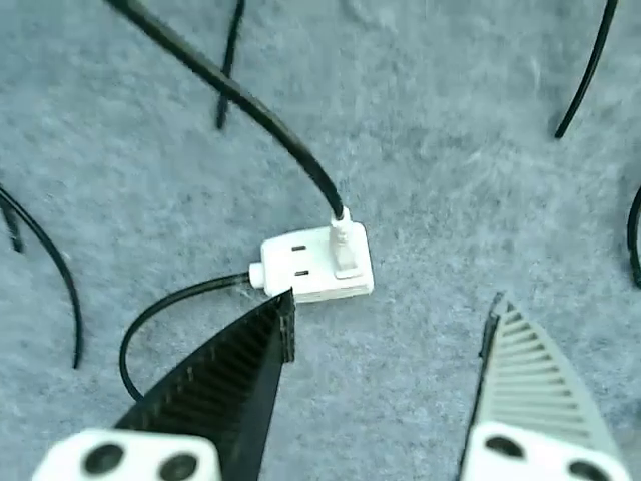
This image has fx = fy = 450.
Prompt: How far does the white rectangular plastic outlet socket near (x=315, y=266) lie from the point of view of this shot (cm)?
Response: Roughly 20.3 cm.

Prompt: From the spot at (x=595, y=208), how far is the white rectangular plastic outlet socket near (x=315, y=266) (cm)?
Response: Roughly 14.0 cm.

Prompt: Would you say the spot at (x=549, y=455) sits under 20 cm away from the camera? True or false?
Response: True.

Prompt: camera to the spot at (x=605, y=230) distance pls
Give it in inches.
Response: Roughly 8.9 in.

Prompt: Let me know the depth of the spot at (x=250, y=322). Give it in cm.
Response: Roughly 11.6 cm.

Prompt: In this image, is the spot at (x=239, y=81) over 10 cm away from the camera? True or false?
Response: True.

